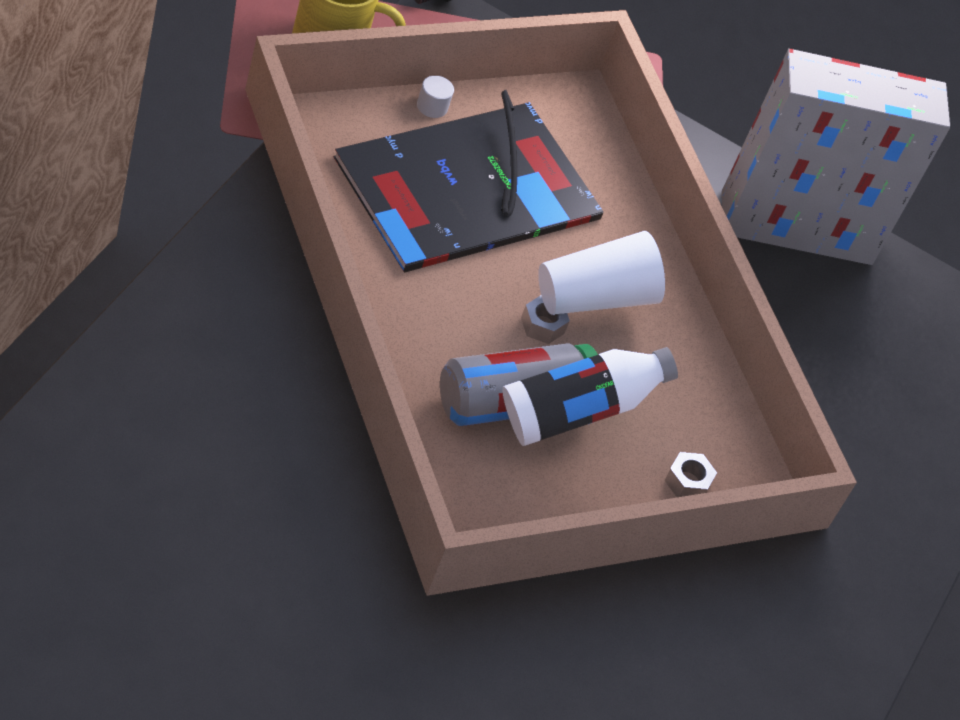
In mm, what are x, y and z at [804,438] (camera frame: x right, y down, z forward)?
(300, 72, 2143)

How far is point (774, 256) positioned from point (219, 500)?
0.663 metres

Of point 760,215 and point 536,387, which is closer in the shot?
point 536,387

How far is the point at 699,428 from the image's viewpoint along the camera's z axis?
85.97 inches

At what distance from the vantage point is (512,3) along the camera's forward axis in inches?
139.34

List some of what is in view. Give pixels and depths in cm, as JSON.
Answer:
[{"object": "book", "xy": [464, 185], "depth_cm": 228.9}, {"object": "nut", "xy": [694, 468], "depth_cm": 214.2}]

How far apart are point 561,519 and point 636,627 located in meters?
0.126

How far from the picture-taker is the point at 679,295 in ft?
7.485

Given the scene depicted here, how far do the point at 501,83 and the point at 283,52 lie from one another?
9.96 inches

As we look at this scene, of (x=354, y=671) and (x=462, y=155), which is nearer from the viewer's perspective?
(x=354, y=671)

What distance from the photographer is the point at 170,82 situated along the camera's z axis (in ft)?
10.739

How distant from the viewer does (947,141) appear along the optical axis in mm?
3578

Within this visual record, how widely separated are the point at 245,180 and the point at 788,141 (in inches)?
20.72

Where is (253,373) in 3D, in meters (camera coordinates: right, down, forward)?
(-0.206, 0.012, 2.107)

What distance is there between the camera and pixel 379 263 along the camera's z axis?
2216mm

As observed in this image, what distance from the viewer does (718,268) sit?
88.94 inches

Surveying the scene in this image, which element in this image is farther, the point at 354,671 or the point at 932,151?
the point at 932,151

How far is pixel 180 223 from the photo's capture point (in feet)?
10.235
